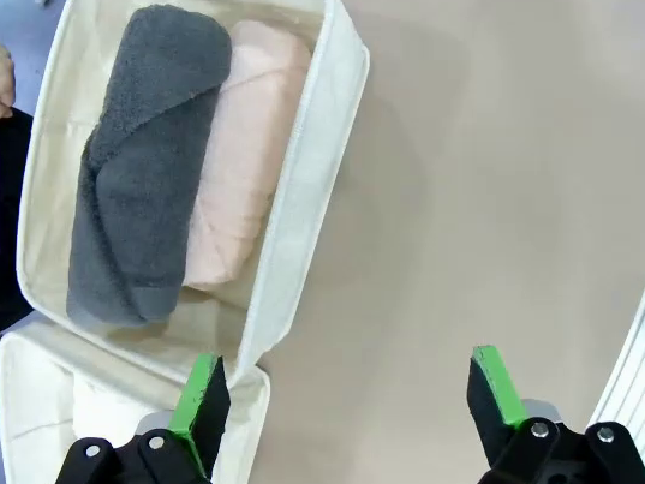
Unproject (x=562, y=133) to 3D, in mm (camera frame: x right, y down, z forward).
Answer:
(204, -93, 325)

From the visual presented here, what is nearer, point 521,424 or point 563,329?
point 521,424

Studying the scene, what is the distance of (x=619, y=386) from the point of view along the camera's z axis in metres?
0.33

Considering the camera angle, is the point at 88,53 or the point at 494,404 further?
the point at 88,53

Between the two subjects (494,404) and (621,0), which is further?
(621,0)

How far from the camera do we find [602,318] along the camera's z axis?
0.33 meters

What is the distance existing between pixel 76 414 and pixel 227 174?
0.33 meters

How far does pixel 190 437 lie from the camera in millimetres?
99

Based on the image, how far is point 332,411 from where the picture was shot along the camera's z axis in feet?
1.31

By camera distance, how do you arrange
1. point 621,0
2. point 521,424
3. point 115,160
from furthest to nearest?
point 621,0, point 115,160, point 521,424

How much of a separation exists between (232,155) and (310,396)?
237 mm

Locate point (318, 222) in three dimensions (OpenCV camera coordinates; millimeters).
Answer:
(-3, -16, 361)

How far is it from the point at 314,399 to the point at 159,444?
1.075 feet

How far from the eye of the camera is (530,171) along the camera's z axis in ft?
1.10

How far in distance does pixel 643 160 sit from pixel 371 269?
269 mm

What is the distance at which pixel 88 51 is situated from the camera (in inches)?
12.22

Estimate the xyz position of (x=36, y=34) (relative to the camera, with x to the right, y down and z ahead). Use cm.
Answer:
(-113.2, -80.8, 131.0)

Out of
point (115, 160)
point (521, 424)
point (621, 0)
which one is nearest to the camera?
point (521, 424)

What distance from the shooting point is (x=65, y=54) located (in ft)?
0.94

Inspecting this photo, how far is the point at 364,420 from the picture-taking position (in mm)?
393

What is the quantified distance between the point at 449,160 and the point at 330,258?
0.13 metres

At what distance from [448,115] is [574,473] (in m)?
0.31

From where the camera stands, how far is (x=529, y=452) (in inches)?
3.32
